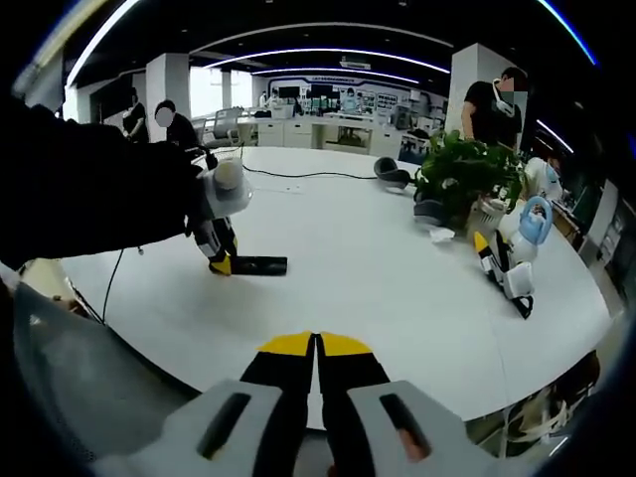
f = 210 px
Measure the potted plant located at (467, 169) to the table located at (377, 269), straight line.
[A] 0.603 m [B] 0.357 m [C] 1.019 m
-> [B]
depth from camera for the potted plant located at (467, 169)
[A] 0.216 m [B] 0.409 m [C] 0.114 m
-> [B]
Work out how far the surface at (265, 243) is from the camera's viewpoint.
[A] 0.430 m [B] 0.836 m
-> [A]
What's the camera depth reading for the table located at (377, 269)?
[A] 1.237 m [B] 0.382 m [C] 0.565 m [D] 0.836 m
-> [B]
